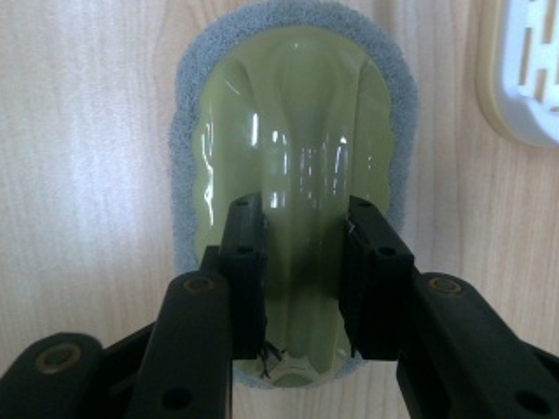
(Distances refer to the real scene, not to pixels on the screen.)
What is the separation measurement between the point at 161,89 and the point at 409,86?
0.315 feet

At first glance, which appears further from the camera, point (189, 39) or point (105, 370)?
point (189, 39)

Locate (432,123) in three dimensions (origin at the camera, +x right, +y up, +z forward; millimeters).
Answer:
(69, 39, 175)

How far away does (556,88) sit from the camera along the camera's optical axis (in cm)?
16.5

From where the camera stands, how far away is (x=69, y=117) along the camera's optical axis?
152 mm

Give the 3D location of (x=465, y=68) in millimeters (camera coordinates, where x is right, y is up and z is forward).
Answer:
(82, 62, 171)

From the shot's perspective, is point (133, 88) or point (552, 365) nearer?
point (552, 365)

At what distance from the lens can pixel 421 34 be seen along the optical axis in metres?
0.164

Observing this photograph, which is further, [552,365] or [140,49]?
[140,49]

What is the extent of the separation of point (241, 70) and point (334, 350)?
2.91 inches

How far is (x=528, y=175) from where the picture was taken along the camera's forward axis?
0.616 feet

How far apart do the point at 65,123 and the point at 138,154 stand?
0.032 metres

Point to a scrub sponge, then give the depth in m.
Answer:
(294, 112), 0.089 m

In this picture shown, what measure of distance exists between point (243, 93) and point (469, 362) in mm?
72

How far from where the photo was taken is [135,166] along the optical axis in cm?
16.0

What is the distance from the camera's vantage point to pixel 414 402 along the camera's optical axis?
71 millimetres

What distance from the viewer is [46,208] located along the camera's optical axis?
0.159 meters

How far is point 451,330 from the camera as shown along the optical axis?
60 mm
